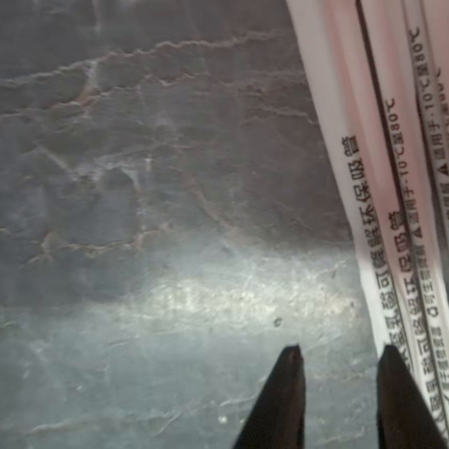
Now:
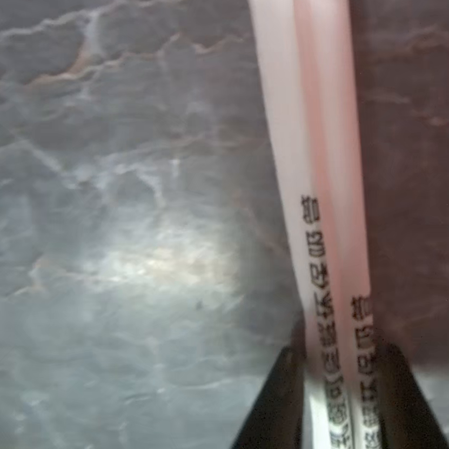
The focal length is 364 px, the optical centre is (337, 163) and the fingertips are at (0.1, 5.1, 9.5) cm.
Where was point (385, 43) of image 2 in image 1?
[287, 77]
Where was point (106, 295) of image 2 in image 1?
[97, 261]
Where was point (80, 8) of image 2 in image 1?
[85, 59]
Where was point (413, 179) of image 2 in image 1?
[314, 167]
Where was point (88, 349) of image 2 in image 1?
[82, 304]
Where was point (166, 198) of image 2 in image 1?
[141, 186]
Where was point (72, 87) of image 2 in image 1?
[77, 110]
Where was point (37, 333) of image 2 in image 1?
[44, 292]
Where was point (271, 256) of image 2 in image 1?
[217, 226]
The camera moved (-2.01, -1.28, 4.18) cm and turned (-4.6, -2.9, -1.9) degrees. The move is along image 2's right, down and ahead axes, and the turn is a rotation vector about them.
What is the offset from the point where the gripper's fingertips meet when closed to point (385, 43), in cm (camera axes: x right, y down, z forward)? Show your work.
Same point in image 1: (287, 77)
Lens distortion: small
Without the rotation = (287, 77) rotated by (4.6, 2.9, 1.9) degrees = (308, 45)
Shift in x = 308 − 385 = -77 px
Pixels from centre = 308 − 337 = -29 px
Depth = (focal length × move right − pixels from centre × move ahead) ÷ shift = (364 × (-2.01) − (-29) × 4.18) ÷ (-77) = (-731.64 − (-121.22)) ÷ (-77) = -610.42 ÷ (-77) = 7.9 cm
Right of the camera ≈ 1.1 cm
Down from the camera ≈ -2.4 cm
Offset = (right, down, depth) − fingertips = (1.1, -2.4, 7.9) − (0.1, 5.1, 9.5) = (1.0, -7.5, -1.6) cm
Would the fingertips close on that exact spot? no
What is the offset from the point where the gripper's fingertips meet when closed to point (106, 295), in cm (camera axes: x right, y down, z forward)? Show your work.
Same point in image 1: (97, 261)
Lens distortion: small
Without the rotation = (97, 261) rotated by (4.6, 2.9, 1.9) degrees = (124, 220)
Shift in y = 220 − 295 = -75 px
Pixels from centre = 220 − 163 = 57 px
Depth = (focal length × move down − pixels from centre × move ahead) ÷ shift = (364 × (-1.28) − 57 × 4.18) ÷ (-75) = (-465.92 − 238.26) ÷ (-75) = -704.18 ÷ (-75) = 9.4 cm
Right of the camera ≈ -6.0 cm
Down from the camera ≈ 3.2 cm
Offset = (right, down, depth) − fingertips = (-6.0, 3.2, 9.4) − (0.1, 5.1, 9.5) = (-6.1, -1.9, -0.1) cm
Would the fingertips close on that exact spot? no
